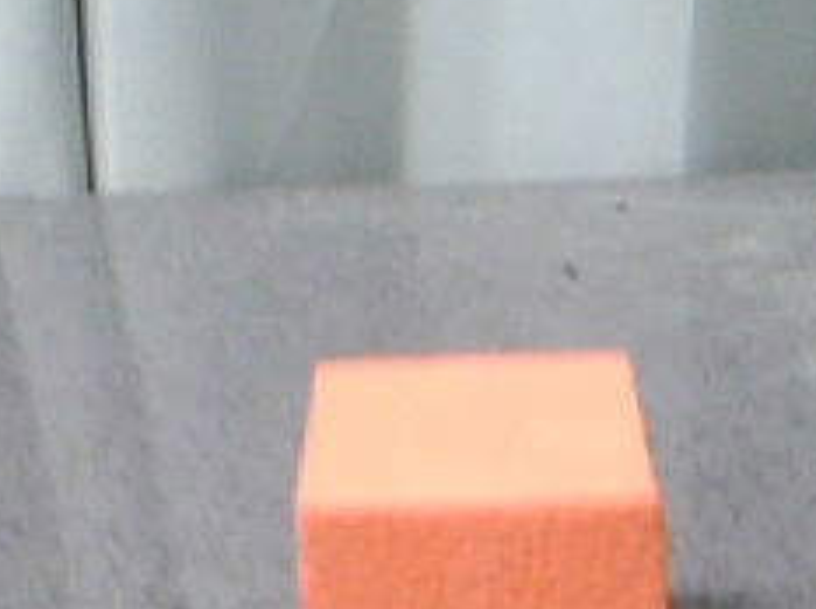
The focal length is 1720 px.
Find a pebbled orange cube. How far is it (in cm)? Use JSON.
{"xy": [481, 502], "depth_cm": 26.9}
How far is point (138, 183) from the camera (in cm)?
66.9
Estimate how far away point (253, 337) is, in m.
0.518
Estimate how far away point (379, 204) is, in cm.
63.9
